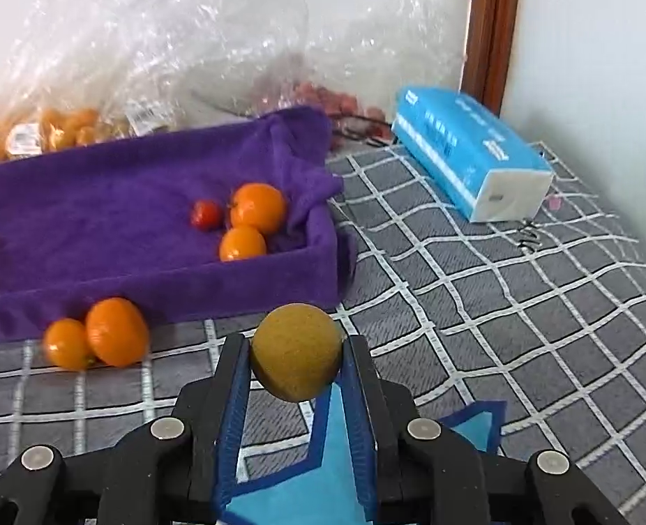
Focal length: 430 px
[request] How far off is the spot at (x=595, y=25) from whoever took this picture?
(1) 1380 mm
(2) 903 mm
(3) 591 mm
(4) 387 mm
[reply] (4) 387 mm
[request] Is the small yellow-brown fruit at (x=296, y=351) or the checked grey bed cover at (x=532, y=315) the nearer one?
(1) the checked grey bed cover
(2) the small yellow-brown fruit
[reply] (2) the small yellow-brown fruit
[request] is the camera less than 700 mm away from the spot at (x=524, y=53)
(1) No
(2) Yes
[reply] (2) Yes
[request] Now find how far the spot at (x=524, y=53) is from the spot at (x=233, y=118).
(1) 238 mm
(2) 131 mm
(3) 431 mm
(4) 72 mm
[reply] (3) 431 mm
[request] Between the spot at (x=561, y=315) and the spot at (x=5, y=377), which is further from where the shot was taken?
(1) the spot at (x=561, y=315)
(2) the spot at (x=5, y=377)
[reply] (1) the spot at (x=561, y=315)
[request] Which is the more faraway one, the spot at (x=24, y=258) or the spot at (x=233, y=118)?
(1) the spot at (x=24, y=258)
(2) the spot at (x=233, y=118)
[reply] (2) the spot at (x=233, y=118)
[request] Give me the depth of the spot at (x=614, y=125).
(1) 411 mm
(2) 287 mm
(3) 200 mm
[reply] (1) 411 mm
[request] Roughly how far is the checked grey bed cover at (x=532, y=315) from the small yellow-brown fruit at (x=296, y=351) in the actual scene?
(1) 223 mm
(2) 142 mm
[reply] (1) 223 mm
